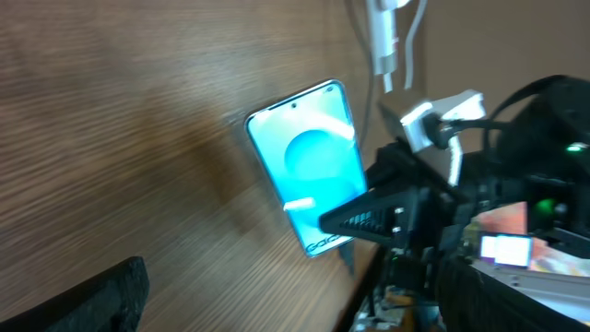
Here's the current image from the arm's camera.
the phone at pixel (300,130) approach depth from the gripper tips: 0.126 metres
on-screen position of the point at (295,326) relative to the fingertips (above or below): Below
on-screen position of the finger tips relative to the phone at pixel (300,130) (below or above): Below
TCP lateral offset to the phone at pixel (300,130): Right: 0.004 metres
